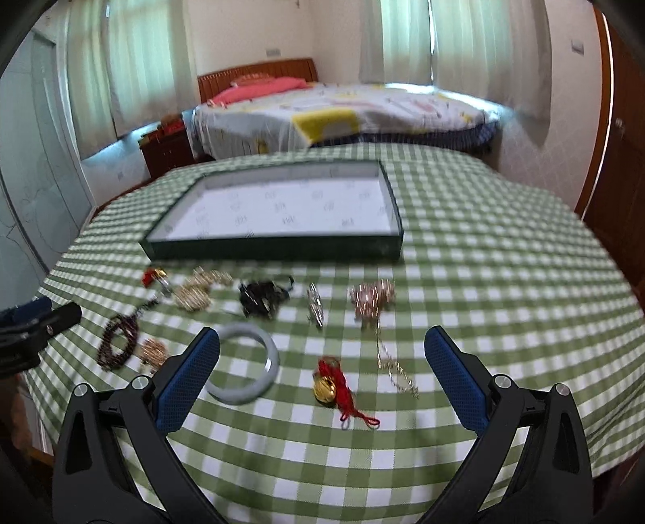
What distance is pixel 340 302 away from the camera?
22.1cm

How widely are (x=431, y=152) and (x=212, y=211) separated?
529mm

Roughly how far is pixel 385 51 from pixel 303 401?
225.3 centimetres

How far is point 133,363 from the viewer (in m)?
0.175

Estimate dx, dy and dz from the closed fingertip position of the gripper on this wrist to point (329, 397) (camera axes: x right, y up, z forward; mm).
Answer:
(3, -56, 21)

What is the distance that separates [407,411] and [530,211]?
1.307 feet

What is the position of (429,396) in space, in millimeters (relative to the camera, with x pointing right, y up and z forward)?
(77, -98, 148)

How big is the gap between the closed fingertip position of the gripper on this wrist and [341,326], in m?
0.077

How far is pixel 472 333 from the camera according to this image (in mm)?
181

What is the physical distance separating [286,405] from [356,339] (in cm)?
7.6

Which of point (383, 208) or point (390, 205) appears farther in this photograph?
point (383, 208)

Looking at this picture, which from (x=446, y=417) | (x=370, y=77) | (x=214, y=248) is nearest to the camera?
(x=446, y=417)

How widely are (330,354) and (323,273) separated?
0.090m

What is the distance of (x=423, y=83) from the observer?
139.5 cm

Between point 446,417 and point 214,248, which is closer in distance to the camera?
point 446,417

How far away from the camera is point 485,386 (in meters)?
0.062

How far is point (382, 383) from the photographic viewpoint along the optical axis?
162 millimetres

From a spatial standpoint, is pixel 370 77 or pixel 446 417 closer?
pixel 446 417

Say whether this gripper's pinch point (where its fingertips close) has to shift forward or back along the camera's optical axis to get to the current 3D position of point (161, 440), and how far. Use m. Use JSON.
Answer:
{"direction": "back", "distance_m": 0.088}

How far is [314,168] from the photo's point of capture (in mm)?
403

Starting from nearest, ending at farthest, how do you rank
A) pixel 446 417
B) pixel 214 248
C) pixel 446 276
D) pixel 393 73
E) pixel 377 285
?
pixel 446 417 → pixel 377 285 → pixel 446 276 → pixel 214 248 → pixel 393 73

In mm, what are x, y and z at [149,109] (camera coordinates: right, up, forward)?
(-1641, 1431, 1591)

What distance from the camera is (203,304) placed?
0.736ft

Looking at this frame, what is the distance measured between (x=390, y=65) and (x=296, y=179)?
73.23 inches

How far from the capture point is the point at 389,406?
147 mm

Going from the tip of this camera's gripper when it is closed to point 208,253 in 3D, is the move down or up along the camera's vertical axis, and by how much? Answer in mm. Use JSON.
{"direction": "up", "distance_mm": 44}

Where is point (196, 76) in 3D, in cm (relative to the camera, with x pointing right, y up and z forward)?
(-120.8, 175.6, 166.2)
